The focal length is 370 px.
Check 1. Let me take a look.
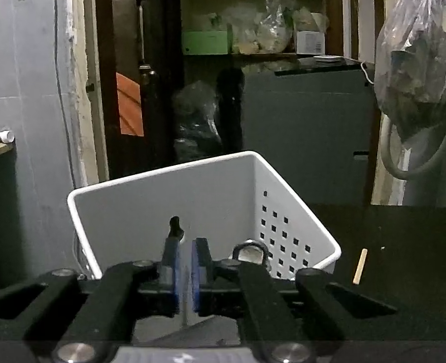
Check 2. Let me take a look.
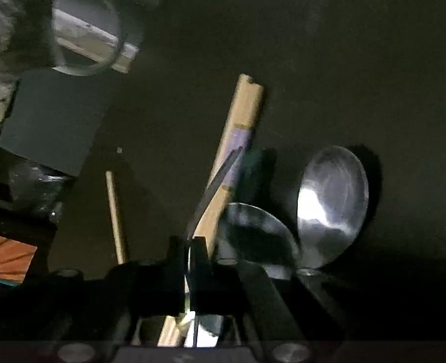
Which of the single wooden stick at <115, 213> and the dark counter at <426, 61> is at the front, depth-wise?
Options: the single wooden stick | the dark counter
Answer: the dark counter
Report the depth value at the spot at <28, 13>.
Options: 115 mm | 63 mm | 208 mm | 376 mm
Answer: 376 mm
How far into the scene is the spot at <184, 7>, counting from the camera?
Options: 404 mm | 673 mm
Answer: 404 mm
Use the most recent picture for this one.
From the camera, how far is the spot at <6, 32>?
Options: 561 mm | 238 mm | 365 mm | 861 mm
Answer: 365 mm
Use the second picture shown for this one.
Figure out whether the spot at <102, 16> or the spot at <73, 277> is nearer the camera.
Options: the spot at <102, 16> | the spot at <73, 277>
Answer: the spot at <73, 277>
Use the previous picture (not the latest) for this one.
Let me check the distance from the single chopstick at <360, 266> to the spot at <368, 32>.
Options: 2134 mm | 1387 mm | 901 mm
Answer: 1387 mm
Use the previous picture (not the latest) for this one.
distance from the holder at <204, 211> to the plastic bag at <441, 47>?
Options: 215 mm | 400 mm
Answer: 400 mm
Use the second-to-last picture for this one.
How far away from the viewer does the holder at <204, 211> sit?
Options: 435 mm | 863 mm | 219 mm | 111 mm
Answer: 219 mm
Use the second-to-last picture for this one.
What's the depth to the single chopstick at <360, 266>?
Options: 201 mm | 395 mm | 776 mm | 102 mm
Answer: 395 mm
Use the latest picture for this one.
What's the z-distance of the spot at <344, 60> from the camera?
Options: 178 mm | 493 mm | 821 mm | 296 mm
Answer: 178 mm
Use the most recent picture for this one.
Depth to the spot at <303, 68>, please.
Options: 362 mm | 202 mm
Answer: 202 mm
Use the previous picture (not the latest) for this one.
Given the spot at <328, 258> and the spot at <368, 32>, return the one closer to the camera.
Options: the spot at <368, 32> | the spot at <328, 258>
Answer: the spot at <328, 258>
